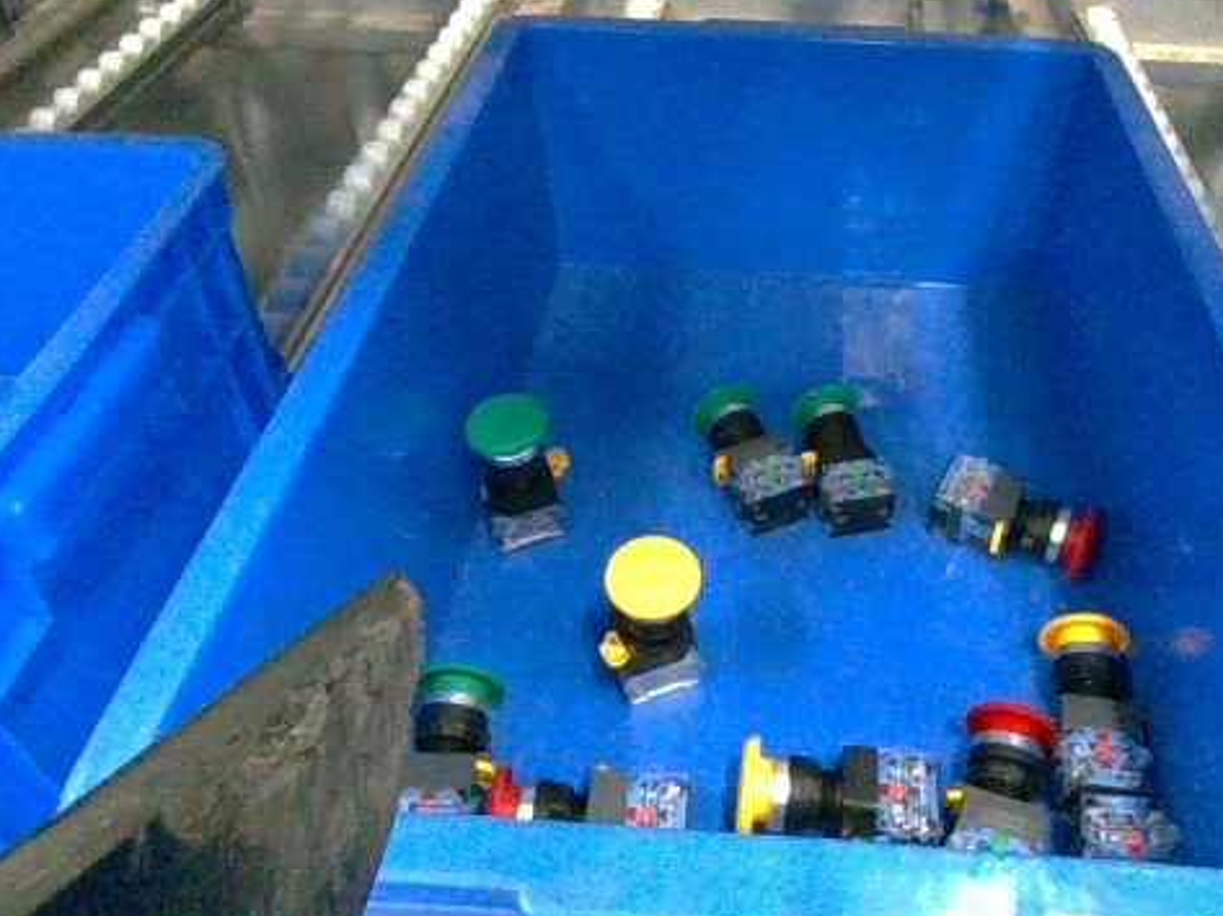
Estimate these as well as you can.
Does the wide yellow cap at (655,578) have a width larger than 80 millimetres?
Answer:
no
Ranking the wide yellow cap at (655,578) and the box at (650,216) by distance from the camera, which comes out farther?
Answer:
the box
